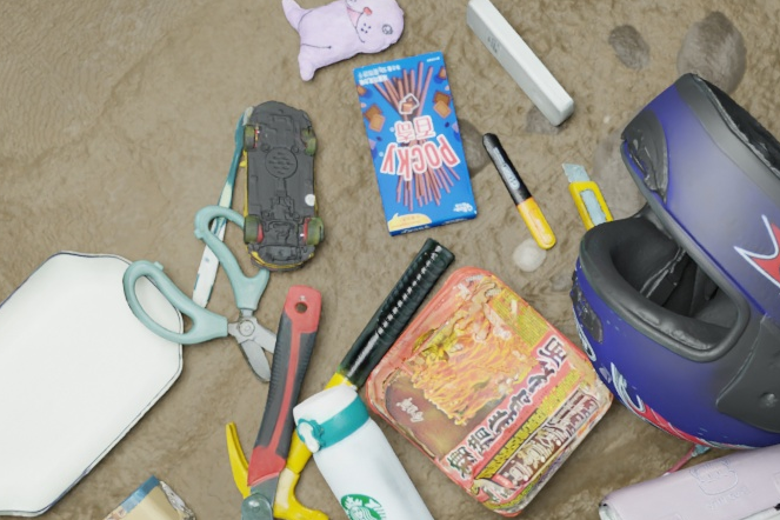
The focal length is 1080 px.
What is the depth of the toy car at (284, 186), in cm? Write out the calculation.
Edge pixels: (284, 103), (283, 271)
Actual size ≈ 15.5 cm
Apparent size = √((284 − 283)² + (271 − 103)²) = 168 px
Distance = focal length × actual size / apparent size = 1080 × 15.5 / 168 = 99.6 cm
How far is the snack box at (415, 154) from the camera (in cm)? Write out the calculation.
Edge pixels: (397, 59), (434, 226)
Actual size ≈ 16.0 cm
Apparent size = √((434 − 397)² + (226 − 59)²) = 171 px
Distance = focal length × actual size / apparent size = 1080 × 16.0 / 171 = 101.1 cm
